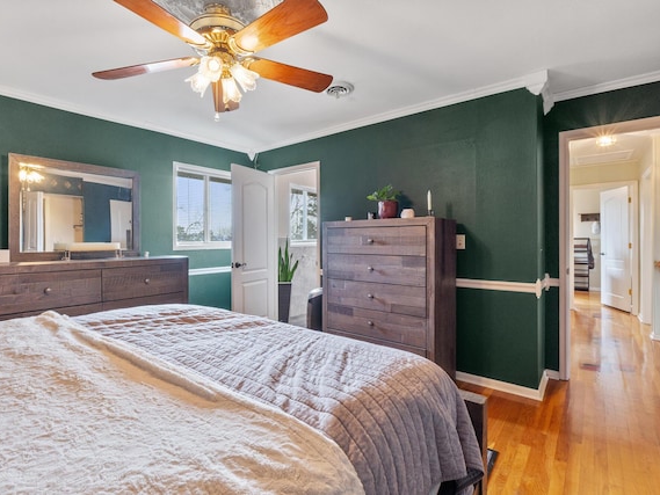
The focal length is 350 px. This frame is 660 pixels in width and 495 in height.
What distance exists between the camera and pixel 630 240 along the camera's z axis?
527cm

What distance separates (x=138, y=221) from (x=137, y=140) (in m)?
0.81

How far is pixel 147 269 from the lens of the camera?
2.97 meters

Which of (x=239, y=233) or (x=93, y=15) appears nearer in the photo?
(x=93, y=15)

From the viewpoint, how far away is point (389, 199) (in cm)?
299

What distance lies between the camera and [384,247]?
2.71 meters

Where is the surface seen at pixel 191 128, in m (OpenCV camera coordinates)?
(-1.44, -1.25, 3.63)

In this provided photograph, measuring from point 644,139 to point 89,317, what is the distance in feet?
18.3

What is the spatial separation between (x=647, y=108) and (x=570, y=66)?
2.34 ft

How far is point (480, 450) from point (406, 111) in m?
2.73

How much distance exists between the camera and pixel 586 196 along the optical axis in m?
7.63

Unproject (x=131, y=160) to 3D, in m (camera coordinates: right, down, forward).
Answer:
(-1.95, -0.85, 3.40)

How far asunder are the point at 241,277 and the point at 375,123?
204 centimetres

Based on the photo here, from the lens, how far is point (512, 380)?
2.69 metres

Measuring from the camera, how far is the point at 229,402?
2.59 ft

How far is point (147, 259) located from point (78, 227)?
67cm

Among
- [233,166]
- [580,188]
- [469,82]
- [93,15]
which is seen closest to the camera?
[93,15]

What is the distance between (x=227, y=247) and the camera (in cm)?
425

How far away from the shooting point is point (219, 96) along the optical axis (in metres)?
1.95

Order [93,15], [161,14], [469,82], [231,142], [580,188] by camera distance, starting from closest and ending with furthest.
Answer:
1. [161,14]
2. [93,15]
3. [469,82]
4. [231,142]
5. [580,188]

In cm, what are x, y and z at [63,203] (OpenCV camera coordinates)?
(-225, -37, 292)

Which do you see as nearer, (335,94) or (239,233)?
(335,94)

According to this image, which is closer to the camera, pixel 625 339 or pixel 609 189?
pixel 625 339
